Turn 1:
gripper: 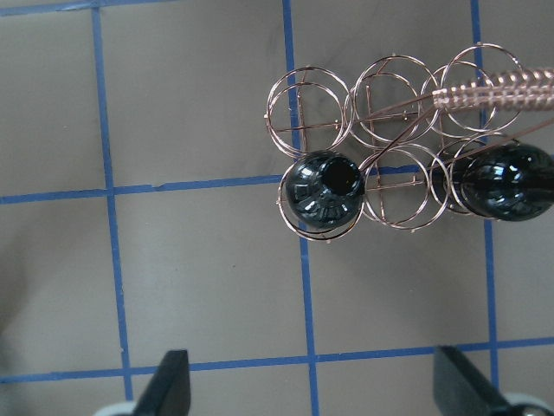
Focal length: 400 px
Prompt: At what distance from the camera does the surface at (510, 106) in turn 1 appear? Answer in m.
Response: About 0.192m

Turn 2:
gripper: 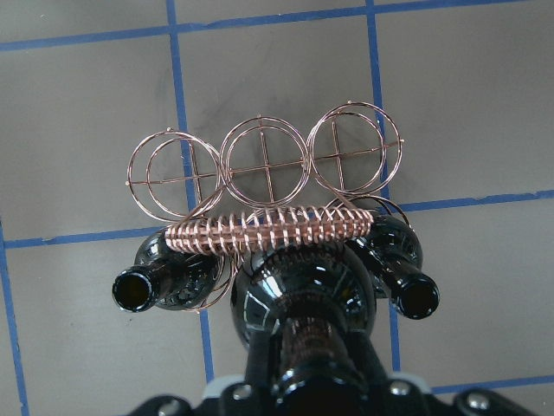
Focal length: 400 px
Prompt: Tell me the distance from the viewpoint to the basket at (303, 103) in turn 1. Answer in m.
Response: About 0.508m

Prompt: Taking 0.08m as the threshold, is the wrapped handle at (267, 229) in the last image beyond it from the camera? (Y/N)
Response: Y

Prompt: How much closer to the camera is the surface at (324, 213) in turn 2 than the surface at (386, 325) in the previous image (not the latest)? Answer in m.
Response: 0.334m

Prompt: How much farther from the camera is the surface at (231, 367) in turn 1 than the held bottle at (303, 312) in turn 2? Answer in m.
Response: 0.369m

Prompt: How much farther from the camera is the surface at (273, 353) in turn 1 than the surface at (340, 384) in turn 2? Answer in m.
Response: 0.416m

